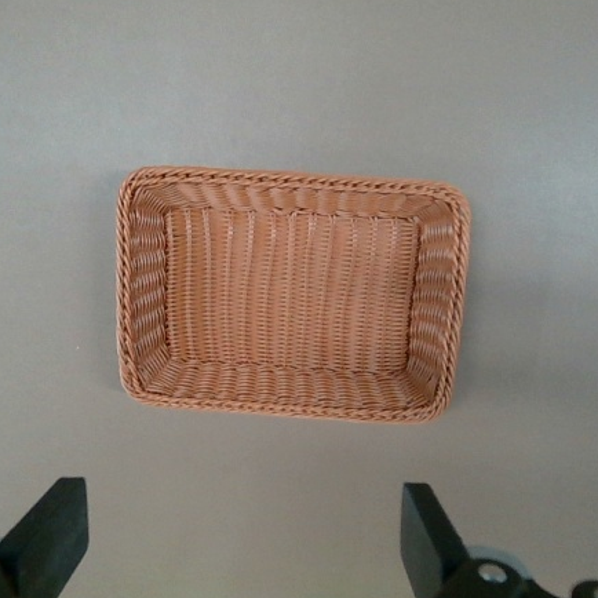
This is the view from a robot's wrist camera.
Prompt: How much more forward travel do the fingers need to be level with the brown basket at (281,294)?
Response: 0.435 metres ahead.

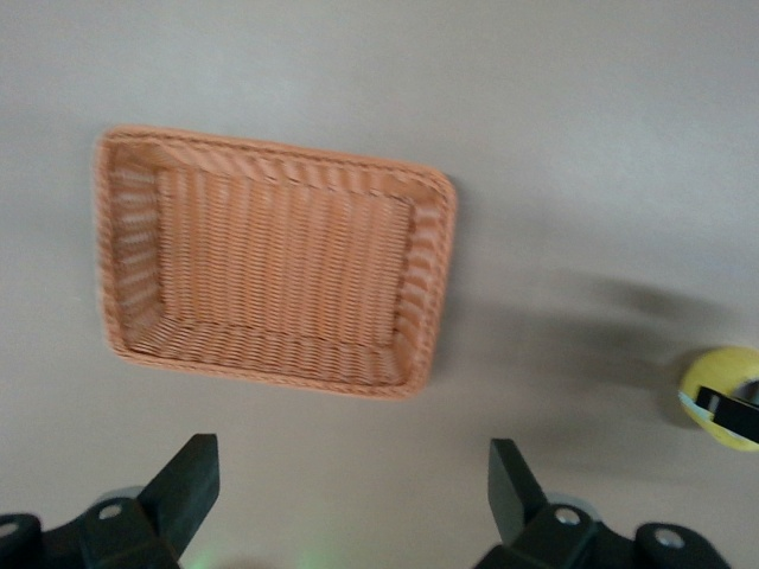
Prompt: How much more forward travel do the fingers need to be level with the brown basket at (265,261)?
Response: 0.357 metres ahead.

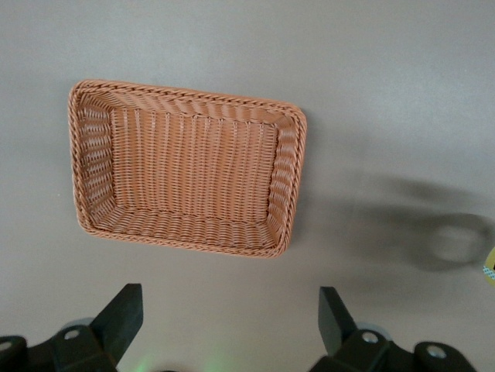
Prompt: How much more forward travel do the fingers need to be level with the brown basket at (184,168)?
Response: 0.353 metres ahead.

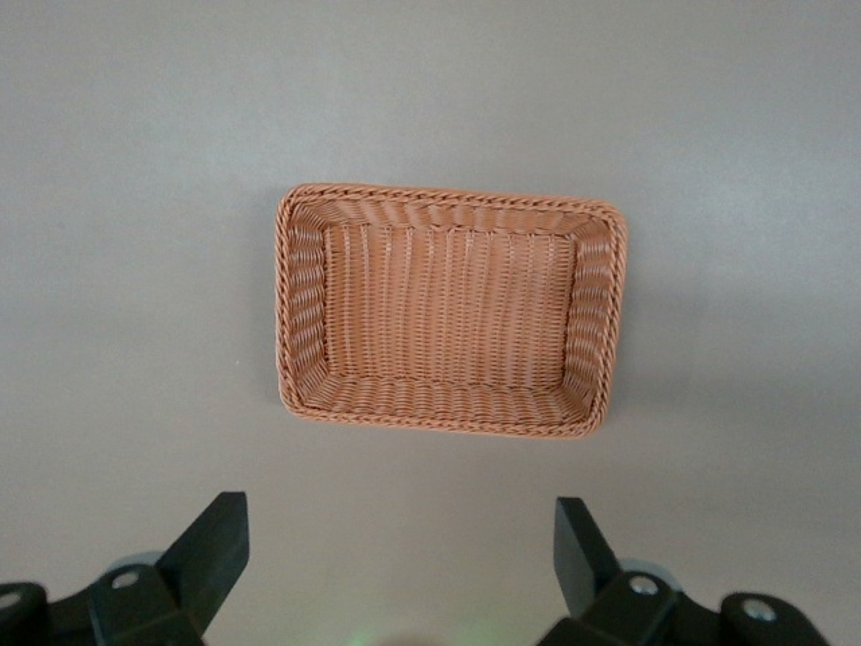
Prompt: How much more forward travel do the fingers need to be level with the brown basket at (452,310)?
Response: 0.426 metres ahead.

